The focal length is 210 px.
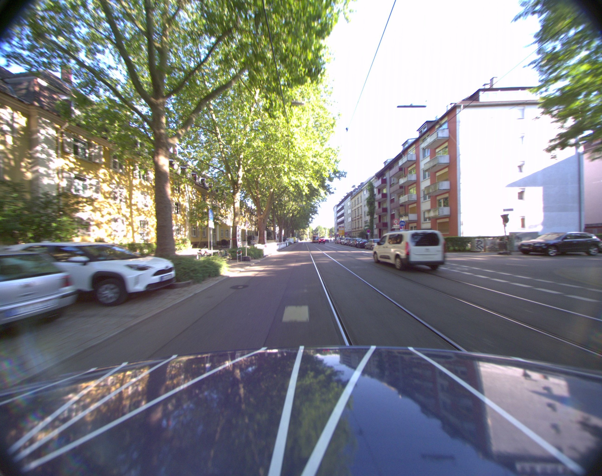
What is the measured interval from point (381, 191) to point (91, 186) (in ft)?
142

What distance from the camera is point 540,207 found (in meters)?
21.2

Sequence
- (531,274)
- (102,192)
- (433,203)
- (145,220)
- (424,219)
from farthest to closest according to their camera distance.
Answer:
(424,219)
(433,203)
(145,220)
(102,192)
(531,274)

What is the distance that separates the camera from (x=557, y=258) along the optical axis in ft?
47.6

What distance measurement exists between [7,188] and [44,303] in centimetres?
1279

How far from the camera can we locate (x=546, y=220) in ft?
69.7

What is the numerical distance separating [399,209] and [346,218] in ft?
142

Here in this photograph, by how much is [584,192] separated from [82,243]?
175 feet

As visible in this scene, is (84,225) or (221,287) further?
(84,225)

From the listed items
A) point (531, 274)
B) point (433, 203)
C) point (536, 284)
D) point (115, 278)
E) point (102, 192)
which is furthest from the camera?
point (433, 203)

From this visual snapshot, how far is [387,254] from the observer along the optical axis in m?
10.6

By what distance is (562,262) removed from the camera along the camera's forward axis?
12738mm

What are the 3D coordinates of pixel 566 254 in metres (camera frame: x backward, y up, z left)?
(-16.07, -1.08, -20.09)

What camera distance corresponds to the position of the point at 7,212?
1041 centimetres

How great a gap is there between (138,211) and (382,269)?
78.9 feet

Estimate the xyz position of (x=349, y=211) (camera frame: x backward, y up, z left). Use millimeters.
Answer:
(-73326, 9930, -16512)

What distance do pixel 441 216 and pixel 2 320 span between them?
90.5ft

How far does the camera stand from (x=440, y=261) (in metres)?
8.14

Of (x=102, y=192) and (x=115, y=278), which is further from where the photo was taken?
(x=102, y=192)

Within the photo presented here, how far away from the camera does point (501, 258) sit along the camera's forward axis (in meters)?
14.6

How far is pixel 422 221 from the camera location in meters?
28.1

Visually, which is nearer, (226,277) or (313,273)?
(226,277)

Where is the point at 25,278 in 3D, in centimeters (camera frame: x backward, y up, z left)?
(-376, -68, 492)
